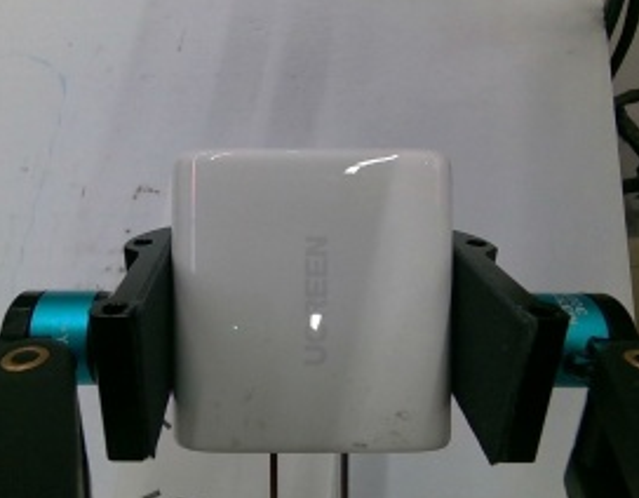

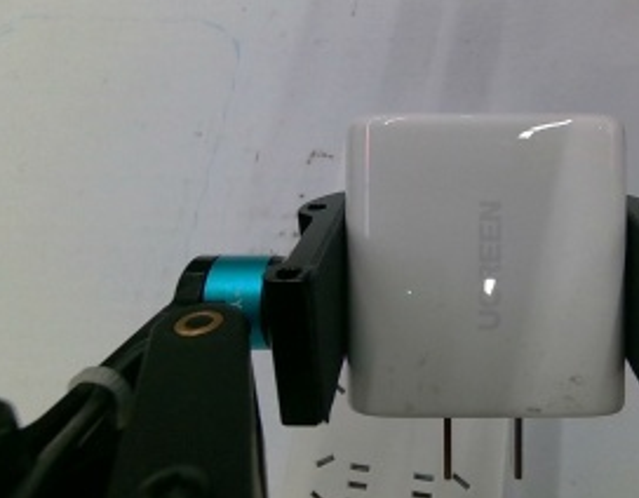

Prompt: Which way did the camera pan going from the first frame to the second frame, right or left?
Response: left

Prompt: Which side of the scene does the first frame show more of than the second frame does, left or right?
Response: right

